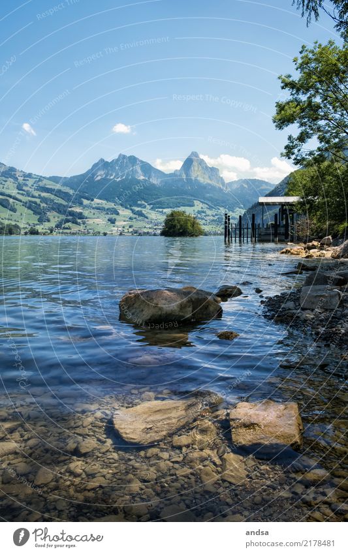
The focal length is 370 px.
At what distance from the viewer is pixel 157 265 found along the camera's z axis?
38875 mm

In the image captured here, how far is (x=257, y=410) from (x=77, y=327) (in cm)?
836

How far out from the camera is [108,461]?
5.07 meters

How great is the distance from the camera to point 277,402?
6645 mm

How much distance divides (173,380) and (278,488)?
12.8 feet

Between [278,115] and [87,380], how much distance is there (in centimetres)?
3621

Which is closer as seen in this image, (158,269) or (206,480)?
(206,480)

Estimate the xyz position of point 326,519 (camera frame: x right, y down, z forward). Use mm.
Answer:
(1640, 2600, 3930)

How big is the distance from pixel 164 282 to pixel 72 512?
2149 cm

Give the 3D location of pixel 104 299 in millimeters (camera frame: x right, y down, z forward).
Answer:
(-3508, 1125, 18562)

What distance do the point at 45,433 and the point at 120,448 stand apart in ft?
4.30

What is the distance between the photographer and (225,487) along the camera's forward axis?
452 cm

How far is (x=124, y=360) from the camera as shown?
9.41 m

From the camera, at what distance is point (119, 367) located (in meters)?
8.93

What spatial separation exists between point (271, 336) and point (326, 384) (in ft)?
13.0

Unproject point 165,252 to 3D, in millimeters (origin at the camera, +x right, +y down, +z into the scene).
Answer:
(-1417, -4033, 61125)

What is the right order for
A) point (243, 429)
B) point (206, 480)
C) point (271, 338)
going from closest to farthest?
point (206, 480), point (243, 429), point (271, 338)

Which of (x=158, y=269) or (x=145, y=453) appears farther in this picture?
(x=158, y=269)

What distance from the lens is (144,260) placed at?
47.0m

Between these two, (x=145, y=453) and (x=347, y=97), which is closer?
(x=145, y=453)

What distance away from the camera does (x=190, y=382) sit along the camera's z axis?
8.02m

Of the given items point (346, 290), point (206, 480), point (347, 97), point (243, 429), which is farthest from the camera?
point (347, 97)

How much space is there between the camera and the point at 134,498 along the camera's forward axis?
4.33 meters
